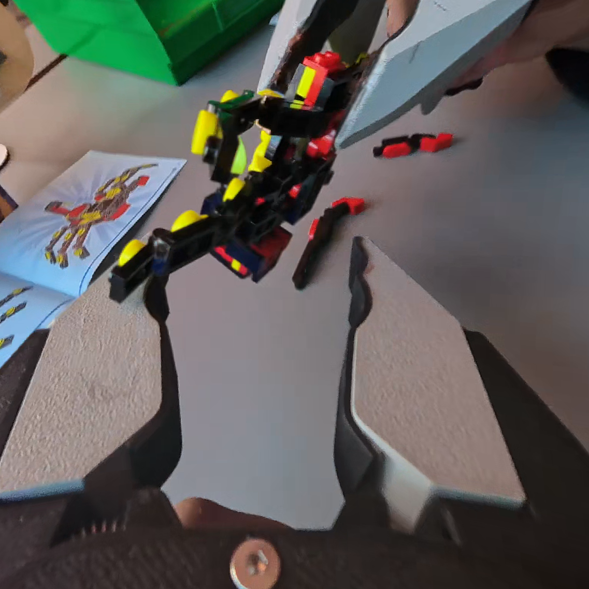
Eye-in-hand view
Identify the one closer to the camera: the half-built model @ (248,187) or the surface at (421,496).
It's the surface at (421,496).
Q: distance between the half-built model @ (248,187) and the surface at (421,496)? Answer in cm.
7.9 centimeters or so.
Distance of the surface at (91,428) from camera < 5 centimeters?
no
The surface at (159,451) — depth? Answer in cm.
That's 7.1 centimeters.
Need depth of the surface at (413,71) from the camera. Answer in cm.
About 11.8 centimeters from the camera.
